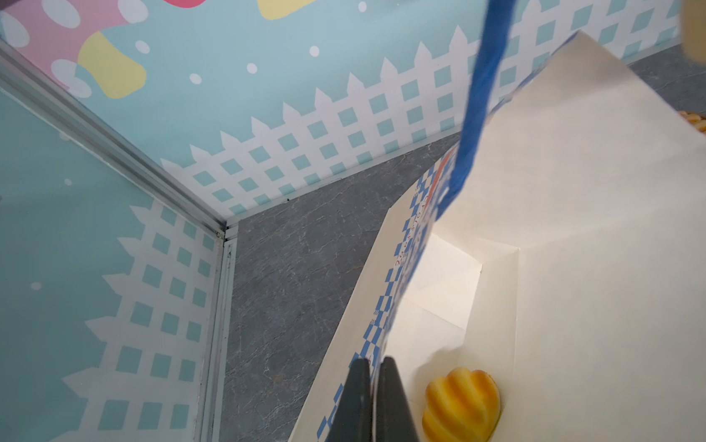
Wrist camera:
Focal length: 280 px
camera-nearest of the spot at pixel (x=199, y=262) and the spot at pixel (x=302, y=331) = spot at pixel (x=302, y=331)
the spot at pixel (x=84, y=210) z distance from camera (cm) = 41.5
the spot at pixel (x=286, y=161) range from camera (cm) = 56.2
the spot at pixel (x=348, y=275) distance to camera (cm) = 45.0
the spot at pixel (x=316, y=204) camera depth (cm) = 55.0
